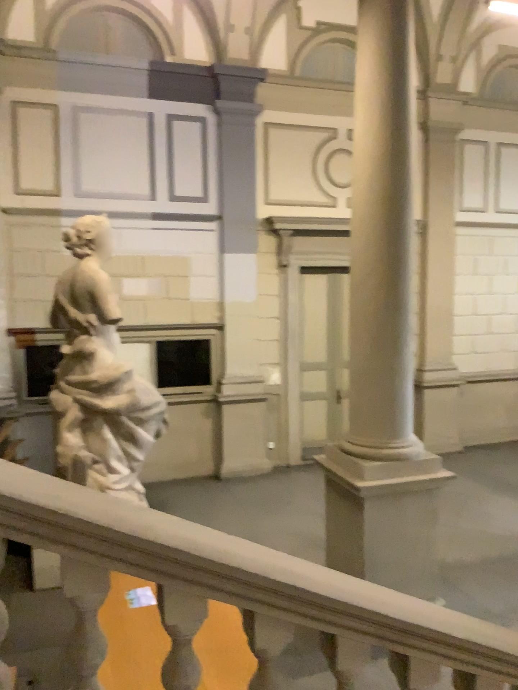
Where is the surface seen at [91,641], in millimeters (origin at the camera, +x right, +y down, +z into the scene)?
(-474, 842, 1626)

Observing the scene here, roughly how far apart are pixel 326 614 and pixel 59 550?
2.70 feet

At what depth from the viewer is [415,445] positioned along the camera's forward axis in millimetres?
4875

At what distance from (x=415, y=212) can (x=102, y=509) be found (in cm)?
391

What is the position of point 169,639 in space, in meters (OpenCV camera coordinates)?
(-0.28, 0.92, 1.79)

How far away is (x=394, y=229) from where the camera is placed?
466 cm

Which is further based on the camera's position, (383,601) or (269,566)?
(383,601)

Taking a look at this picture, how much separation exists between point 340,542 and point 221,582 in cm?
352

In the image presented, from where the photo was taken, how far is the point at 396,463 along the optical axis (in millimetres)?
4699

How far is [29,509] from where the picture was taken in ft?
4.76

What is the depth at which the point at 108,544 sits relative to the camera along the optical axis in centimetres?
154

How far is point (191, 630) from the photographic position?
1771 millimetres

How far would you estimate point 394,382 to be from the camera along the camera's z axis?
4.75m

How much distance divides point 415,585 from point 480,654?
2.76 metres

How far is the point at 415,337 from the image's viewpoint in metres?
4.86

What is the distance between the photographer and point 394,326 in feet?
15.4

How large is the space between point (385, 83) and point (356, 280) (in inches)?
61.7

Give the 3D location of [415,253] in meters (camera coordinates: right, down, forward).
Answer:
(1.28, -0.74, 4.76)

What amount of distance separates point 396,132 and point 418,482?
2829mm
